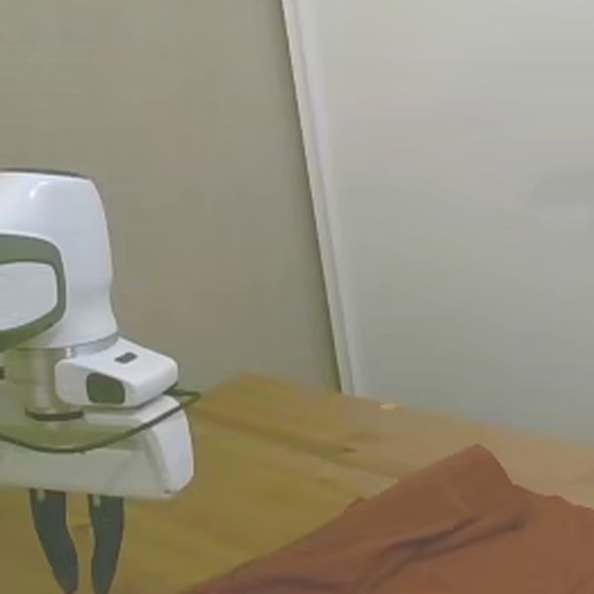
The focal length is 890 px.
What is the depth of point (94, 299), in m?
0.69
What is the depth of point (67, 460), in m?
0.71
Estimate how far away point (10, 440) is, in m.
0.72
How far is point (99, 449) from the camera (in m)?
0.70
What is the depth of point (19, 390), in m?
0.68
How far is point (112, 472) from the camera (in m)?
0.70
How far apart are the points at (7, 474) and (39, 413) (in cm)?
7.7
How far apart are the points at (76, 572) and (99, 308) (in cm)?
23.5
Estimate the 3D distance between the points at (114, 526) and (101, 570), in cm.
3.5
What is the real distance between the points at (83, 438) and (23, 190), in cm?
20.0
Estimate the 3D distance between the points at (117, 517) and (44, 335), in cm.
17.3
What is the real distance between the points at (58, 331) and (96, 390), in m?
0.05
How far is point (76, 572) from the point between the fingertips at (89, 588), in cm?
1.8
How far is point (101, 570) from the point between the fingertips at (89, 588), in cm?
3.4
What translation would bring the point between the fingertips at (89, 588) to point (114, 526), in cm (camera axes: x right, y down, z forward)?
2.5, -5.6, -1.5
